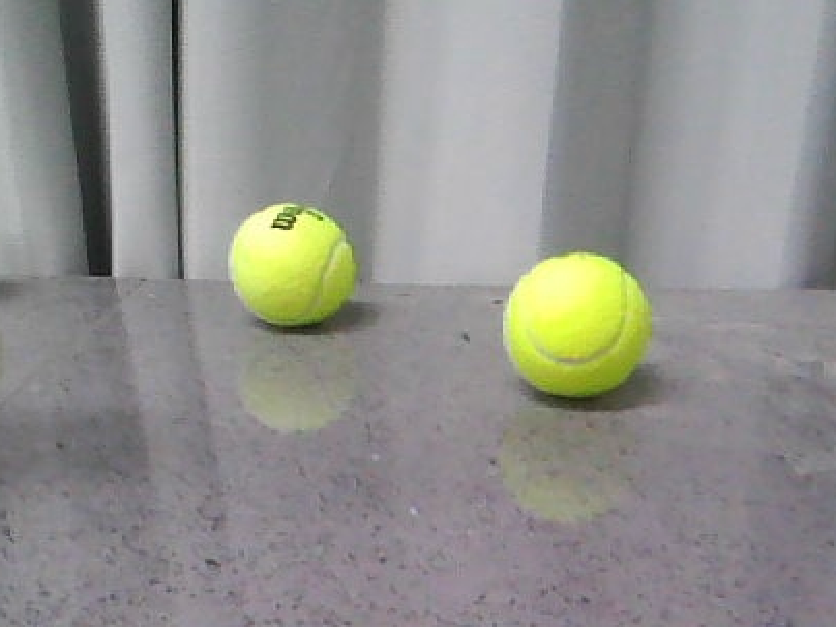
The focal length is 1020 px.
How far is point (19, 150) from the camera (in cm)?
61.6
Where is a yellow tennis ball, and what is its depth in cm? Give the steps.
Location: (574, 315)
Opposite edges: (503, 324), (650, 324)
Apparent size = 650 - 503 = 147 px
True size ≈ 6.5 cm
Depth = focal length * true size / apparent size = 1020 * 6.5 / 147 = 45.1 cm
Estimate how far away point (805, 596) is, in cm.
31.8
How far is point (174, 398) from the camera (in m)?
0.46
